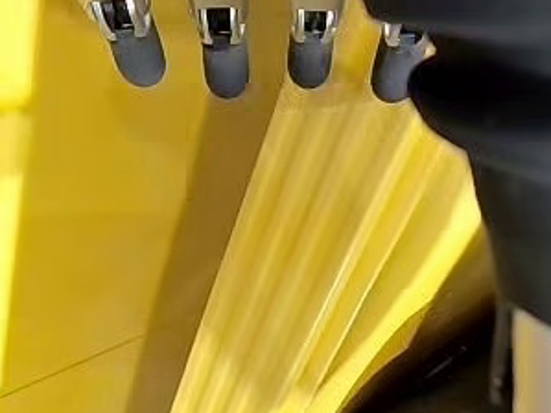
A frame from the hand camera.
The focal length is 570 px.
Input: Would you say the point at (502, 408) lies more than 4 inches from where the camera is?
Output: Yes.
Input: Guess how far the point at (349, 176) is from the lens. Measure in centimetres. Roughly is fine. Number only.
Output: 16
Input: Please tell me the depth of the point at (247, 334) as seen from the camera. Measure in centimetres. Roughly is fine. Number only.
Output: 21
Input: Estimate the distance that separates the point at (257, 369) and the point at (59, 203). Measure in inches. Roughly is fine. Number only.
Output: 17
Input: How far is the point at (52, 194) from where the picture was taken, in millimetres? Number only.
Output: 559
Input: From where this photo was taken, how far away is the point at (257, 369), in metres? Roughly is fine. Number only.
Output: 0.21
